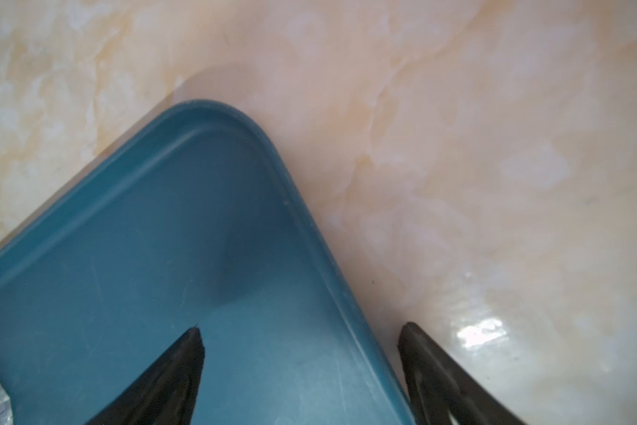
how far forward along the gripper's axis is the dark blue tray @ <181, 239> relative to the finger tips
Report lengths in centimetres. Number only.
2.9
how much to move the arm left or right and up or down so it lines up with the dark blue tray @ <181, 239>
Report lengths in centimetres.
left: 5.7 and up: 2.5
